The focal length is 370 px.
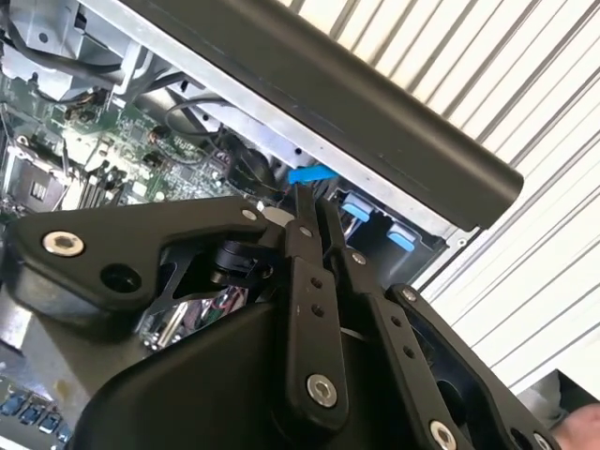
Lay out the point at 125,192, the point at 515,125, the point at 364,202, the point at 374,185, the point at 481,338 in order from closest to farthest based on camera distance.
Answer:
the point at 374,185, the point at 364,202, the point at 515,125, the point at 125,192, the point at 481,338

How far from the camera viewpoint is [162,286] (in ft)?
0.31

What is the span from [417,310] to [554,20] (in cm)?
28.2

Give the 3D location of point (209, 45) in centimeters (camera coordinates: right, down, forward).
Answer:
(-4.2, -8.4, 17.3)

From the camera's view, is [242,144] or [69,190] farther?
[69,190]

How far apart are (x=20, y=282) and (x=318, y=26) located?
0.29 meters

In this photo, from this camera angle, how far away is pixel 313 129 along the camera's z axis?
0.18 meters

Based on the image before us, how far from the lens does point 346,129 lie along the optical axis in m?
0.18

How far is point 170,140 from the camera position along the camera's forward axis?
35.9cm

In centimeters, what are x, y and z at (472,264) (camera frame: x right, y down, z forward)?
(17.8, 4.3, 38.0)

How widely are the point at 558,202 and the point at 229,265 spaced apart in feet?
1.13

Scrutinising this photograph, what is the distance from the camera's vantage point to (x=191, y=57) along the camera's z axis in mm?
177

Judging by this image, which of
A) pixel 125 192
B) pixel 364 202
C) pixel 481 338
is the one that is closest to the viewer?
pixel 364 202

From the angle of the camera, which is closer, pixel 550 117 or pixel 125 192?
pixel 550 117

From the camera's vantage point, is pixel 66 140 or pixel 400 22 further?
pixel 66 140

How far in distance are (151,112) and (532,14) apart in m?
0.33

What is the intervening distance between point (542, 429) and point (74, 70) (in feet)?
0.90

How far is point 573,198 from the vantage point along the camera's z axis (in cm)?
33.0

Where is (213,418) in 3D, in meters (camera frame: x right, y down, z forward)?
(-0.014, 0.031, 0.059)

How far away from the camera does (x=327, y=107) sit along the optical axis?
17.7 cm

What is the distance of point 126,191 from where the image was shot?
1.276ft

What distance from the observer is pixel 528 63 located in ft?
0.94
